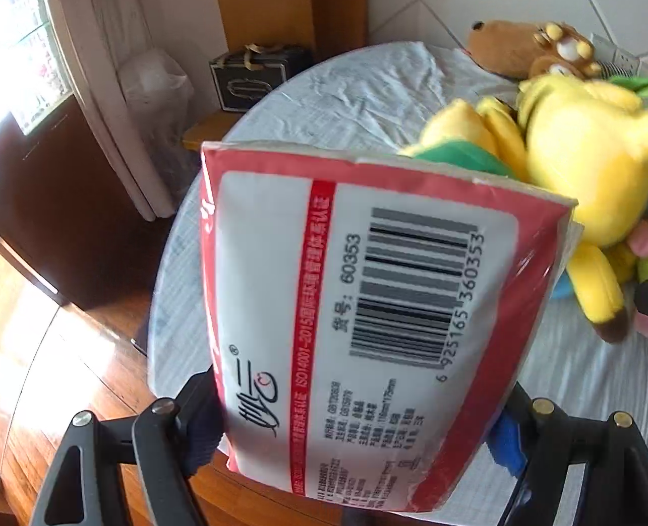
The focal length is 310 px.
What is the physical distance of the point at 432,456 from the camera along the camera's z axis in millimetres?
73

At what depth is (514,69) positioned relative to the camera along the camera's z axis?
0.451 metres

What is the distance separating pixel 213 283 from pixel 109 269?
1.624m

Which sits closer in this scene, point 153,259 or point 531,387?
point 531,387

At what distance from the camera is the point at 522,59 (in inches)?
16.55

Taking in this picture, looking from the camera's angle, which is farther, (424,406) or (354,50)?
(354,50)

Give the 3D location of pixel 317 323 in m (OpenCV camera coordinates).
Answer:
(-0.001, 0.013, 0.066)

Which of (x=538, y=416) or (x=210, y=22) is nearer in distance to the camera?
(x=538, y=416)

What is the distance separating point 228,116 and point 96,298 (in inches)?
43.13

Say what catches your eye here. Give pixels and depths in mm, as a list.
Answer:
- yellow plush (598, 172): 149 mm
- red-and-white tissue pack (366, 323): 64 mm
- round desk (361, 86): 478 mm
- brown plush (518, 46): 408 mm

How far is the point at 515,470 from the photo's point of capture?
57 millimetres

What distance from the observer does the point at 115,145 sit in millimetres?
1000

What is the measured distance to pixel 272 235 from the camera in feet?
0.206

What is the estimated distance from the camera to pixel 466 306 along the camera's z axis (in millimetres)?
58

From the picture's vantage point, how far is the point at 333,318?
2.55 inches

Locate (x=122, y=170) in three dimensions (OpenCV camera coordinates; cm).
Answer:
(-88.7, -39.4, 109.7)

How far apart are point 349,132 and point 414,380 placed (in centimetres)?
38.9

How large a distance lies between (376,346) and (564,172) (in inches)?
8.72
